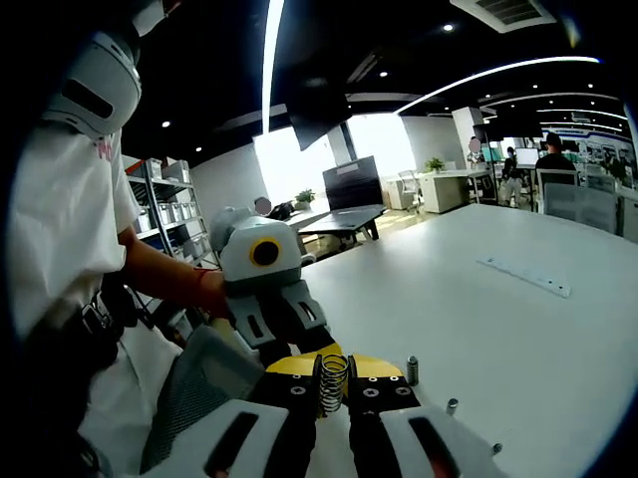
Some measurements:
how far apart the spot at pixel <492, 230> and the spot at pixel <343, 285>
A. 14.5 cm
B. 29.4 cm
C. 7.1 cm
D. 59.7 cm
D.

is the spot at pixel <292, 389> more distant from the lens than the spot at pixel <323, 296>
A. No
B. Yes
A.

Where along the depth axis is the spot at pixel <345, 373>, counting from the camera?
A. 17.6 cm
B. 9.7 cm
B.

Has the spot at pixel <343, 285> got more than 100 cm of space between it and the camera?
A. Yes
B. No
B.

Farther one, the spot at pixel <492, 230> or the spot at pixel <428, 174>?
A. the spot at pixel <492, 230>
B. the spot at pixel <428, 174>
B.

